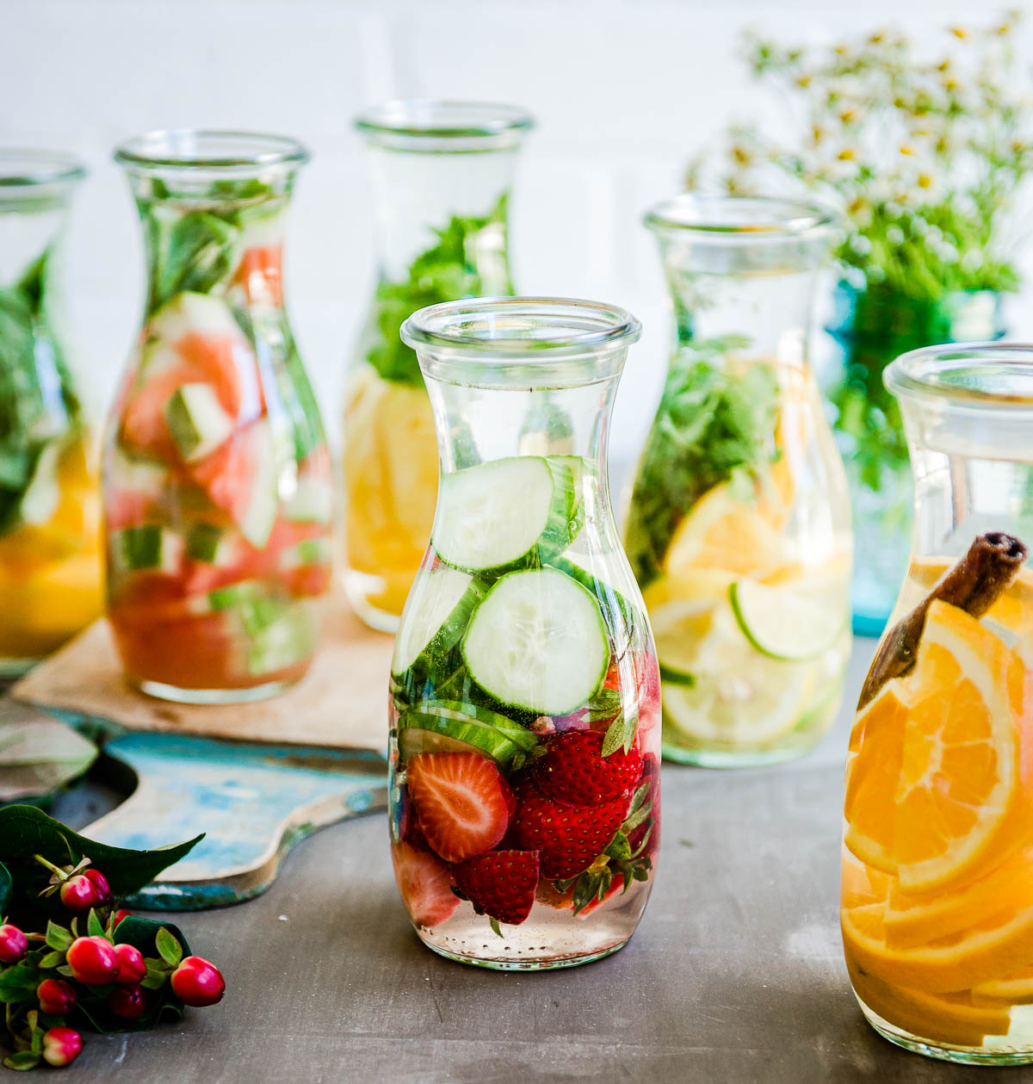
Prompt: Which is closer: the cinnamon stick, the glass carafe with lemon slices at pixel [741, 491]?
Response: the cinnamon stick

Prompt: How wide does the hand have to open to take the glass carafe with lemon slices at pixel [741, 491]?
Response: 7.0cm

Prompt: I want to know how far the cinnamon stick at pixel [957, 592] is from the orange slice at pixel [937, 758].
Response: 4.3cm

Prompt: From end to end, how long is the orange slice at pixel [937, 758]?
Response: 7.1cm

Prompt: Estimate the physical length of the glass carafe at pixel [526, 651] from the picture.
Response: 18.1cm

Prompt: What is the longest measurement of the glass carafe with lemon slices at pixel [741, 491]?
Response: 18.5cm

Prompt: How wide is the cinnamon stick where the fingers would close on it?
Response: 1.2cm

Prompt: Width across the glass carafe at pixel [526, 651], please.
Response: 6.9cm

